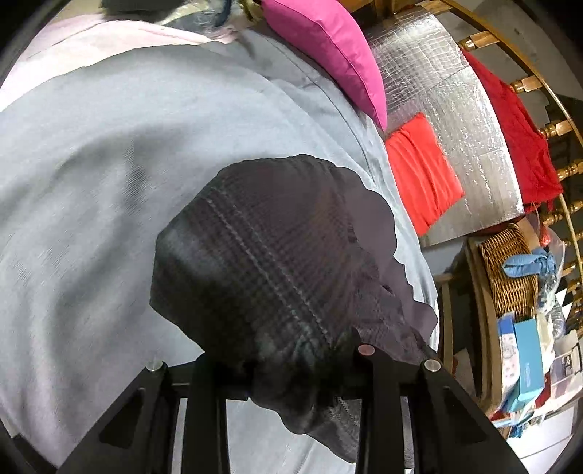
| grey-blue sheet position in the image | [109, 182] |
